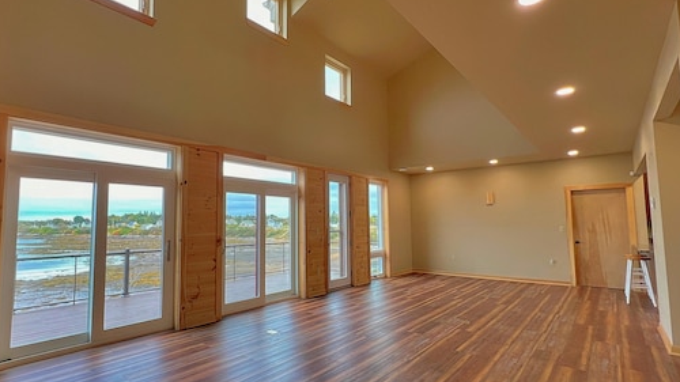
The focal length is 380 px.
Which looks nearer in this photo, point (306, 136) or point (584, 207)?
point (306, 136)

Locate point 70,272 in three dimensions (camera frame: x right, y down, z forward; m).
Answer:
(-2.64, 0.80, 3.49)

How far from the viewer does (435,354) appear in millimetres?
3578

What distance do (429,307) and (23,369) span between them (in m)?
4.61

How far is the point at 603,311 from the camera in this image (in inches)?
211

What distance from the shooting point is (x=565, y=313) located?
5251 mm

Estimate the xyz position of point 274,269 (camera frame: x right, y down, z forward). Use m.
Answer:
(-1.03, 1.21, 5.72)

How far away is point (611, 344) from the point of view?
3975 millimetres

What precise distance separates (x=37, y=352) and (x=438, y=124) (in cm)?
737

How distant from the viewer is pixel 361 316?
4934mm

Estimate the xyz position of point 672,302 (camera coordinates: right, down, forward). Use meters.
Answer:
(3.08, 1.04, 3.74)

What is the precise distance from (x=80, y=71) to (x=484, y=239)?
7.73m

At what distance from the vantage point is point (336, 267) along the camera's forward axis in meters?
7.03

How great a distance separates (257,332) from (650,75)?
4.66 m

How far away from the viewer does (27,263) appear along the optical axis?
322 centimetres

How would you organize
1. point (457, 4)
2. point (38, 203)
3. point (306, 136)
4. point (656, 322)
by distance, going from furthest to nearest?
1. point (306, 136)
2. point (656, 322)
3. point (38, 203)
4. point (457, 4)

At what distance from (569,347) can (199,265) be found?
404cm

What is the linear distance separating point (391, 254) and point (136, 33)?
635 cm

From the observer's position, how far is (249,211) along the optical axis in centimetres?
535

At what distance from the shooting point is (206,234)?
4.57 m

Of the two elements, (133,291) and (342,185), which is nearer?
(133,291)

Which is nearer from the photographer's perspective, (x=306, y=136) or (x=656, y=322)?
(x=656, y=322)

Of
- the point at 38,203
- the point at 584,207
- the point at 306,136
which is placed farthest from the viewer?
the point at 584,207
